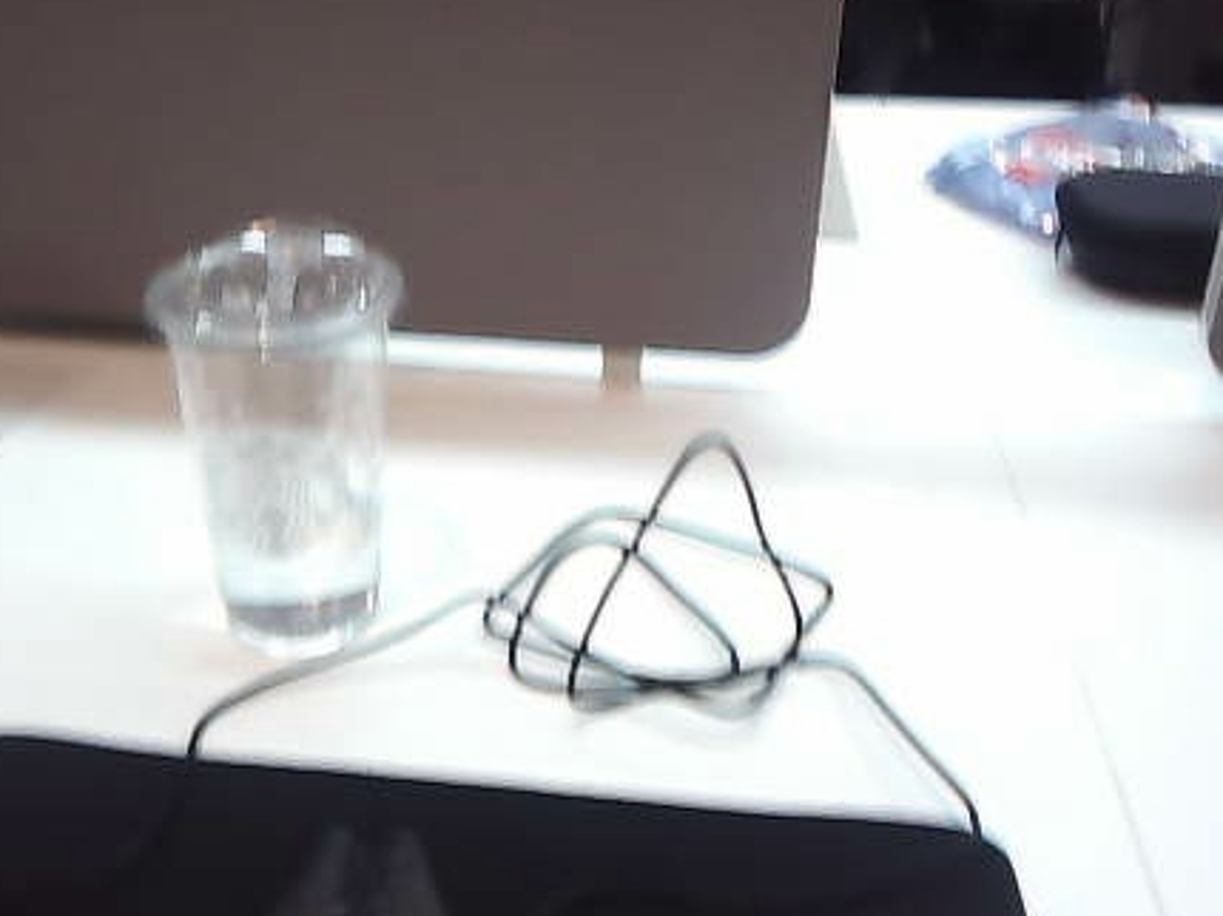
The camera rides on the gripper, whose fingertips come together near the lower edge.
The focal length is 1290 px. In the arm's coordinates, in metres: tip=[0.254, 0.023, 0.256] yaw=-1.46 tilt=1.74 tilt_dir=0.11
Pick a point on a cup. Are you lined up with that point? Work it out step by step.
Cup: at (268, 317)
Where the gripper would land if lowered straight down: below the image
Offset right in the image ≈ -0.079 m
Offset up in the image ≈ 0.365 m
Image right, in the arm's axes = (cos(yaw), sin(yaw)) = (cos(-1.46), sin(-1.46)) = (0.111, -0.994)
Image up, in the arm's axes = (-sin(yaw), cos(yaw)) = (0.994, 0.111)
Move = offset right × image right + offset up × image up = -0.079 × (0.111, -0.994) + 0.365 × (0.994, 0.111) = (0.354, 0.119) m
Goal = tip + move = (0.254, 0.023) + (0.354, 0.119) = (0.608, 0.142) m
Length of the move = √(0.354² + 0.119²) = 0.373 m
Lined up (within 0.02 m)? 0.373 ≥ 0.02, so no
